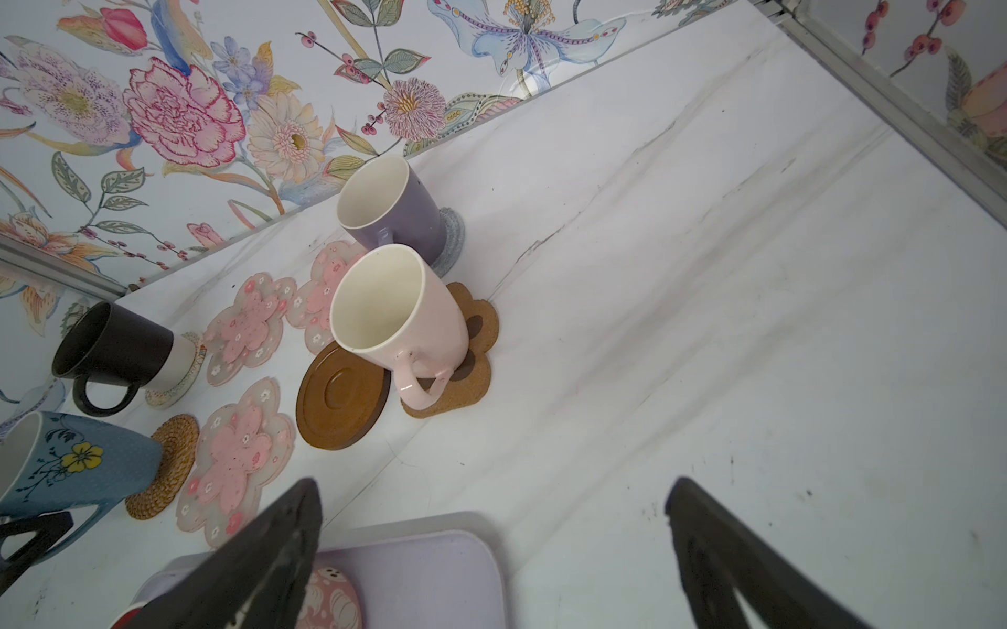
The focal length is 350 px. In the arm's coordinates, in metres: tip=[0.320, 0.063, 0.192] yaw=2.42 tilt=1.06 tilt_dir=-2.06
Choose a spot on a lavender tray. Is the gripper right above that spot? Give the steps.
Lavender tray: pixel (425, 572)
Going straight down, the gripper lands at: (588, 514)
Error right in the image: about -0.122 m
Error up in the image: about -0.033 m
Image right, in the arm's axes = (cos(yaw), sin(yaw)) = (cos(2.42), sin(2.42)) = (-0.751, 0.661)
Image up, in the arm's axes = (-sin(yaw), cos(yaw)) = (-0.661, -0.751)
Move = error right * image right + error up * image up = -0.122 * (-0.751, 0.661) + (-0.033) * (-0.661, -0.751) = (0.113, -0.056) m
New position = tip + move = (0.320, 0.063) + (0.113, -0.056) = (0.433, 0.007) m
Distance to move = sqrt(0.113^2 + (-0.056)^2) = 0.126 m
Lined up (within 0.02 m)? 0.126 >= 0.02, so no
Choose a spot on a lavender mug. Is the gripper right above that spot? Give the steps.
Lavender mug: pixel (392, 213)
Going straight down, the gripper lands at: (588, 514)
Error right in the image: about -0.127 m
Error up in the image: about 0.221 m
Image right, in the arm's axes = (cos(yaw), sin(yaw)) = (cos(2.42), sin(2.42)) = (-0.751, 0.661)
Image up, in the arm's axes = (-sin(yaw), cos(yaw)) = (-0.661, -0.751)
Move = error right * image right + error up * image up = -0.127 * (-0.751, 0.661) + 0.221 * (-0.661, -0.751) = (-0.051, -0.250) m
New position = tip + move = (0.320, 0.063) + (-0.051, -0.250) = (0.269, -0.187) m
Distance to move = sqrt((-0.051)^2 + (-0.250)^2) = 0.255 m
Lined up (within 0.02 m)? 0.255 >= 0.02, so no
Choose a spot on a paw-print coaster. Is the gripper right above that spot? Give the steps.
Paw-print coaster: pixel (468, 349)
Going straight down, the gripper lands at: (588, 514)
Error right in the image: about -0.087 m
Error up in the image: about 0.123 m
Image right, in the arm's axes = (cos(yaw), sin(yaw)) = (cos(2.42), sin(2.42)) = (-0.751, 0.661)
Image up, in the arm's axes = (-sin(yaw), cos(yaw)) = (-0.661, -0.751)
Move = error right * image right + error up * image up = -0.087 * (-0.751, 0.661) + 0.123 * (-0.661, -0.751) = (-0.016, -0.150) m
New position = tip + move = (0.320, 0.063) + (-0.016, -0.150) = (0.304, -0.087) m
Distance to move = sqrt((-0.016)^2 + (-0.150)^2) = 0.151 m
Lined up (within 0.02 m)? 0.151 >= 0.02, so no
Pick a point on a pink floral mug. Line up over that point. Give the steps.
Pink floral mug: pixel (332, 596)
Going straight down, the gripper lands at: (588, 514)
Error right in the image: about -0.177 m
Error up in the image: about -0.044 m
Image right, in the arm's axes = (cos(yaw), sin(yaw)) = (cos(2.42), sin(2.42)) = (-0.751, 0.661)
Image up, in the arm's axes = (-sin(yaw), cos(yaw)) = (-0.661, -0.751)
Move = error right * image right + error up * image up = -0.177 * (-0.751, 0.661) + (-0.044) * (-0.661, -0.751) = (0.162, -0.084) m
New position = tip + move = (0.320, 0.063) + (0.162, -0.084) = (0.482, -0.021) m
Distance to move = sqrt(0.162^2 + (-0.084)^2) = 0.182 m
Lined up already (within 0.02 m)? 0.182 >= 0.02, so no
